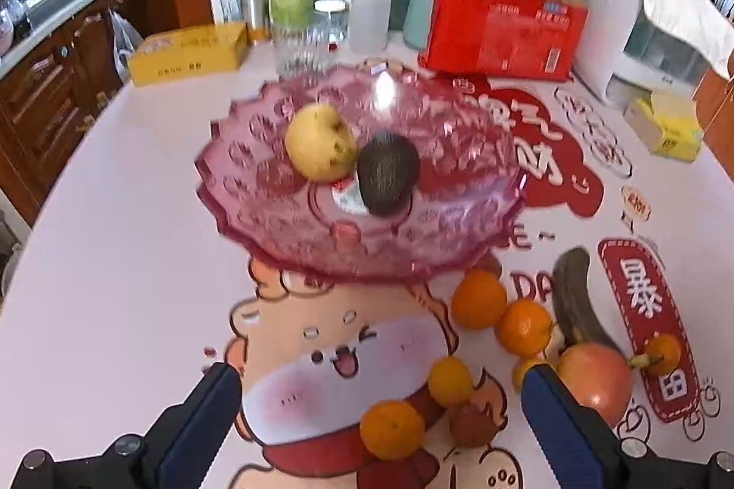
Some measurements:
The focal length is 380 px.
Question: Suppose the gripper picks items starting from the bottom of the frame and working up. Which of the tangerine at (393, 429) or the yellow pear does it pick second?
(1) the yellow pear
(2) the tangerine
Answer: 1

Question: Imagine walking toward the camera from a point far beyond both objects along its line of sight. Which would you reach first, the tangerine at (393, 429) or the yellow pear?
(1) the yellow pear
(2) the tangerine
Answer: 1

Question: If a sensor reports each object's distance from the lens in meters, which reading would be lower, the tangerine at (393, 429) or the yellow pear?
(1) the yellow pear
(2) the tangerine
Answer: 2

